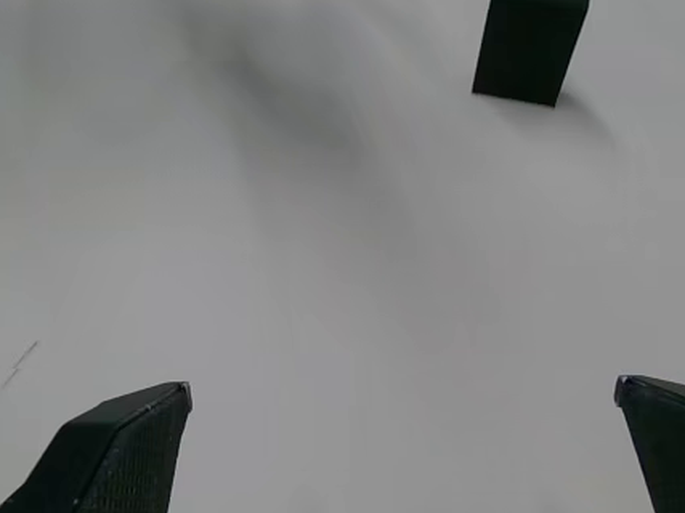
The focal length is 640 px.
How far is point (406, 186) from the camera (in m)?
0.28
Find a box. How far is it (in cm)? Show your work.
Position in the image: (528, 37)
Opposite edges: (485, 29), (573, 47)
Apparent span = sqrt((573 - 485)^2 + (47 - 29)^2) = 90 px
Actual span: about 4.1 cm
Distance = focal length * actual span / apparent span = 640 * 4.1 / 90 = 29.2 cm
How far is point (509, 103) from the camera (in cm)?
31.5
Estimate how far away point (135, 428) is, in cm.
7.9
